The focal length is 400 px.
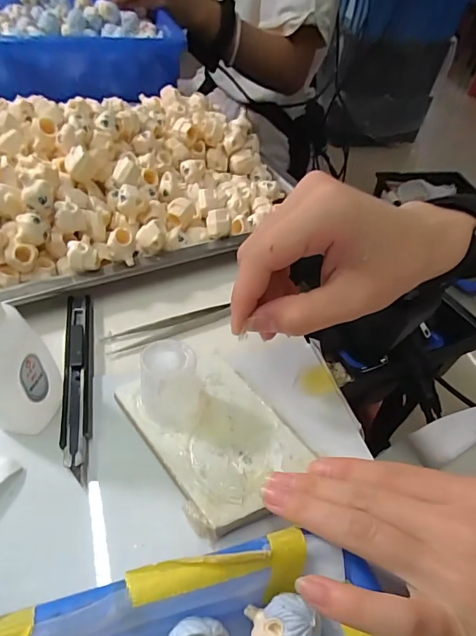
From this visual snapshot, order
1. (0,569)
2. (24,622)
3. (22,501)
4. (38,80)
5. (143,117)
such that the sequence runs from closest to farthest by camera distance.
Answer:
(24,622)
(0,569)
(22,501)
(143,117)
(38,80)

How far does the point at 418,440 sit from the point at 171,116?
38.8cm

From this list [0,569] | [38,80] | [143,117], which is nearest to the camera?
[0,569]

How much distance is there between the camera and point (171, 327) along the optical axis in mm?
283

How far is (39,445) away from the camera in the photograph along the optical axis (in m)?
0.204

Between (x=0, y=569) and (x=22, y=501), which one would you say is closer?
(x=0, y=569)

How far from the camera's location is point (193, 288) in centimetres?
32.3

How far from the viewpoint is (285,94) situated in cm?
86.4

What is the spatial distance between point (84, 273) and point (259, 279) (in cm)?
14.8

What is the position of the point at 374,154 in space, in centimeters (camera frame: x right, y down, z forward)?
(70.2, -78.3, 240.2)

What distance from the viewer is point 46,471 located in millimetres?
194

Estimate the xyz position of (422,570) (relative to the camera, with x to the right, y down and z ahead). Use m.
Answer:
(0.066, 0.090, 0.128)

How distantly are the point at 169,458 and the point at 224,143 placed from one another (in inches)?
12.10

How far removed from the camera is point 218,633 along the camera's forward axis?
12.7 centimetres

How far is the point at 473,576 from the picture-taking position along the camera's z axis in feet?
0.397

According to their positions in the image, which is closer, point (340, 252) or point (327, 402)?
point (340, 252)

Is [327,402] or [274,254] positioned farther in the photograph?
[327,402]

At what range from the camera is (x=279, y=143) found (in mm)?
975

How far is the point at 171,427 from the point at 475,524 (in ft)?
0.471

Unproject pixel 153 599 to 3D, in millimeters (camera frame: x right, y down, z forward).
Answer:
(-32, 106, 129)

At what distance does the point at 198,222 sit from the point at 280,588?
0.930 ft

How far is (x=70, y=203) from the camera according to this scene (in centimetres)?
29.1

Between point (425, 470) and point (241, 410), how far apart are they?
0.329ft
